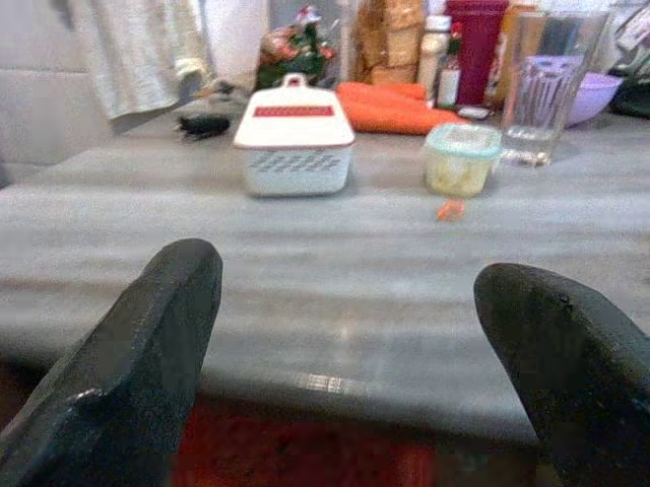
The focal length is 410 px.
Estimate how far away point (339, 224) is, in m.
0.321
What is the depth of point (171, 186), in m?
0.388
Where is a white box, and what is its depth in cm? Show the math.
Position in the image: (294, 141)
Endpoints: (235, 134), (354, 134)
Size in the image = 354 - 235 = 119 px
Physical size: about 10.1 cm
Distance from the camera = focal length * physical size / size in the image = 410 * 10.1 / 119 = 34.8 cm
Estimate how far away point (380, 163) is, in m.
0.437
